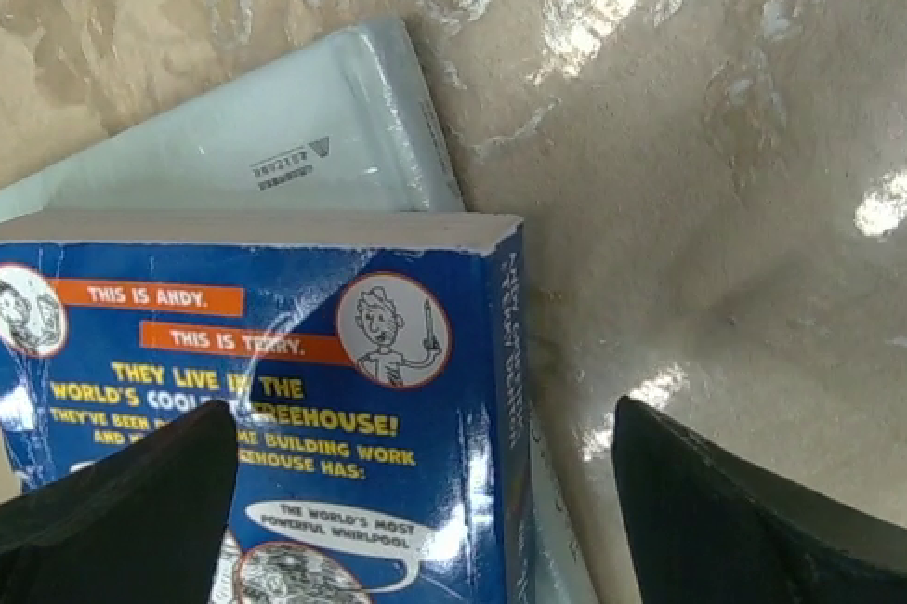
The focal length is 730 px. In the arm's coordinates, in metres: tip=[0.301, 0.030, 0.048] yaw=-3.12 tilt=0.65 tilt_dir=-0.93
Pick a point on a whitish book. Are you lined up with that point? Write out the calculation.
Whitish book: pixel (285, 132)
Going straight down, the gripper lands at: (422, 417)
Error right in the image ≈ -0.039 m
Error up in the image ≈ 0.054 m
Image right, in the arm's axes = (cos(yaw), sin(yaw)) = (cos(-3.12), sin(-3.12)) = (-1.000, -0.022)
Image up, in the arm's axes = (-sin(yaw), cos(yaw)) = (0.022, -1.000)
Move = error right × image right + error up × image up = -0.039 × (-1.000, -0.022) + 0.054 × (0.022, -1.000) = (0.040, -0.053) m
New position = tip + move = (0.301, 0.030) + (0.040, -0.053) = (0.341, -0.023) m
Length of the move = √(0.040² + (-0.053)²) = 0.066 m
Lined up (within 0.02 m)? 0.066 ≥ 0.02, so no
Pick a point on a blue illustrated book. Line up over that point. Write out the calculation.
Blue illustrated book: pixel (285, 430)
Going straight down, the gripper lands at: (422, 417)
Error right in the image ≈ -0.028 m
Error up in the image ≈ -0.005 m
Image right, in the arm's axes = (cos(yaw), sin(yaw)) = (cos(-3.12), sin(-3.12)) = (-1.000, -0.022)
Image up, in the arm's axes = (-sin(yaw), cos(yaw)) = (0.022, -1.000)
Move = error right × image right + error up × image up = -0.028 × (-1.000, -0.022) + (-0.005) × (0.022, -1.000) = (0.028, 0.006) m
New position = tip + move = (0.301, 0.030) + (0.028, 0.006) = (0.329, 0.036) m
Length of the move = √(0.028² + 0.006²) = 0.029 m
Lined up to begin with (within 0.02 m)? 0.029 ≥ 0.02, so no
